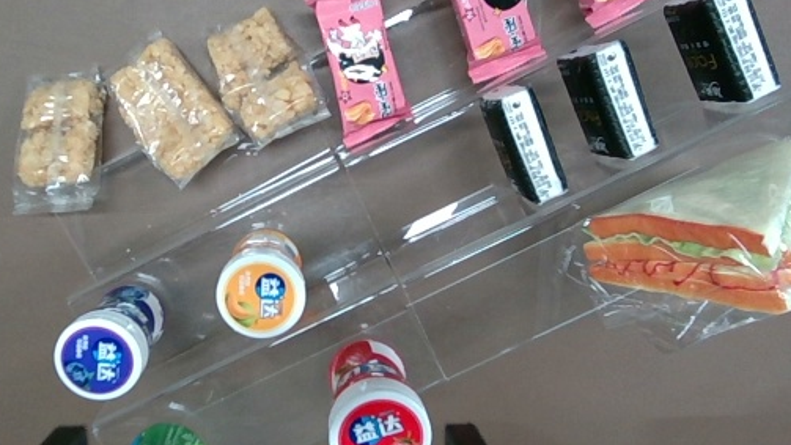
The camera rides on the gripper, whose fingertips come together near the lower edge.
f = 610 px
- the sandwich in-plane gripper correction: right 21 cm, up 3 cm
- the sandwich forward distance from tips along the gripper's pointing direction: 15 cm
